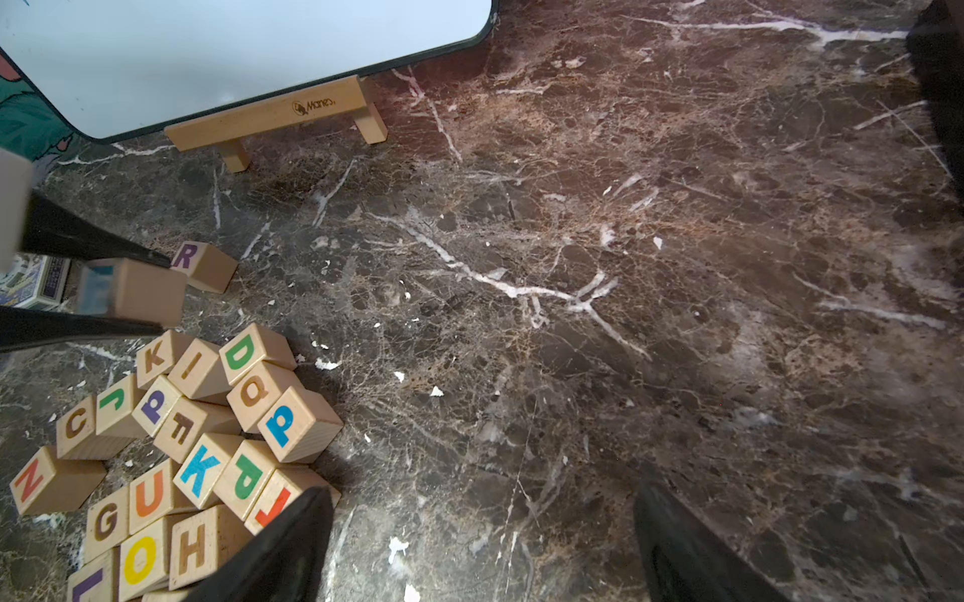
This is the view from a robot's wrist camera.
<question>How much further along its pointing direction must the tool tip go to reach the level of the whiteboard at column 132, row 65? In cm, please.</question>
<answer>Around 27.0 centimeters to go.</answer>
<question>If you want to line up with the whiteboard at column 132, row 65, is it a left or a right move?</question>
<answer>Should be left.</answer>
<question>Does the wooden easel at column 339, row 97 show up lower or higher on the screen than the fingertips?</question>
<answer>The wooden easel at column 339, row 97 is higher in the photo.</answer>
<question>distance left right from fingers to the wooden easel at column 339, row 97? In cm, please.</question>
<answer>It comes to 11.0 centimeters left.</answer>
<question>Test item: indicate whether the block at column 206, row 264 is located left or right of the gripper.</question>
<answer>Left, judging by the image.</answer>
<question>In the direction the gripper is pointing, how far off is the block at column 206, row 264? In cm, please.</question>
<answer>19.4 centimeters or so.</answer>
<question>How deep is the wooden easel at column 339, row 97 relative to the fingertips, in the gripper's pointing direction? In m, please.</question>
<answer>Approximately 0.240 meters.</answer>
